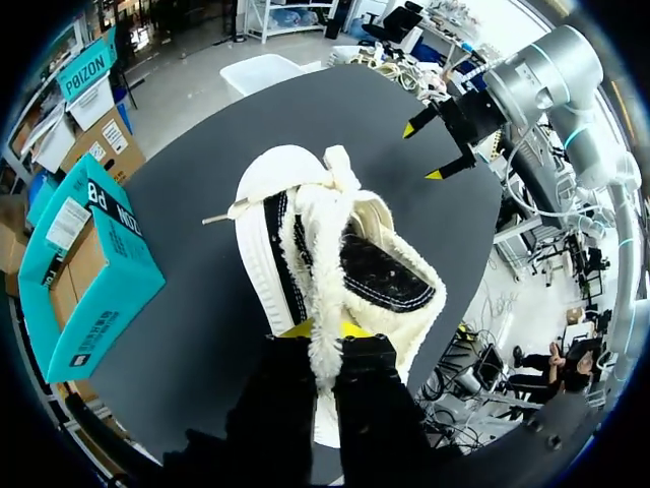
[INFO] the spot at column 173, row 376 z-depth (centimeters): 21.7
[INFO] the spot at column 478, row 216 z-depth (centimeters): 44.6
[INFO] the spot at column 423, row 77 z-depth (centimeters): 93.6
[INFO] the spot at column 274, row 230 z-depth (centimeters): 14.4
